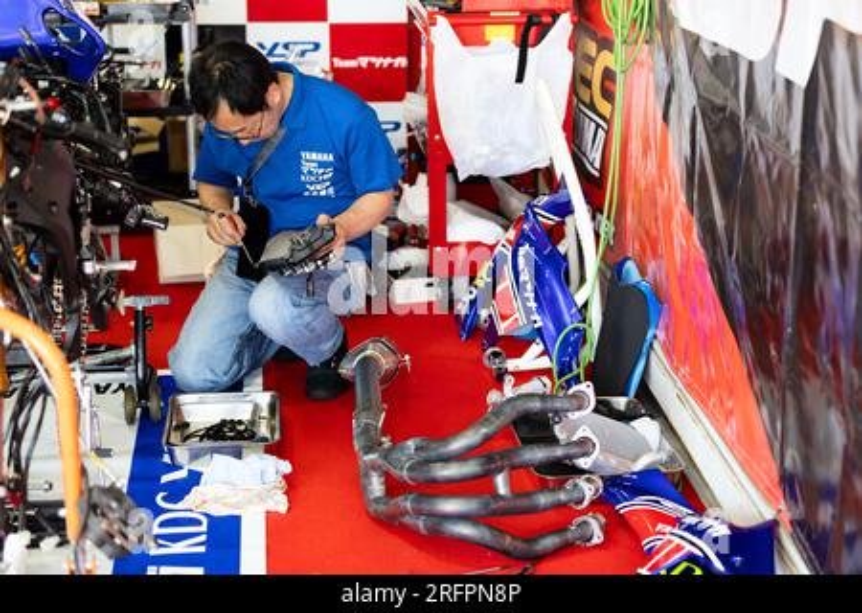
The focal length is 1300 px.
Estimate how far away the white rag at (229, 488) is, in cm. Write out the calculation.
Edge pixels: (180, 503), (288, 502)
True span: about 28.1 cm
Apparent span = sqrt((288 - 180)^2 + (503 - 502)^2) = 108 px
Depth = focal length * true span / apparent span = 1300 * 28.1 / 108 = 338.2 cm
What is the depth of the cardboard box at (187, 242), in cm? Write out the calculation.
Edge pixels: (175, 202), (175, 283)
True span: about 30.5 cm
Apparent span = 283 - 202 = 81 px
Depth = focal length * true span / apparent span = 1300 * 30.5 / 81 = 489.5 cm
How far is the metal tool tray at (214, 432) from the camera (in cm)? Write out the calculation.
Edge pixels: (163, 431), (280, 427)
True span: about 33.9 cm
Apparent span = sqrt((280 - 163)^2 + (431 - 427)^2) = 117 px
Depth = focal length * true span / apparent span = 1300 * 33.9 / 117 = 376.7 cm
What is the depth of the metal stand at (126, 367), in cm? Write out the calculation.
Edge pixels: (139, 294), (129, 425)
True span: about 37.7 cm
Apparent span = sqrt((139 - 129)^2 + (425 - 294)^2) = 131 px
Depth = focal length * true span / apparent span = 1300 * 37.7 / 131 = 374.1 cm
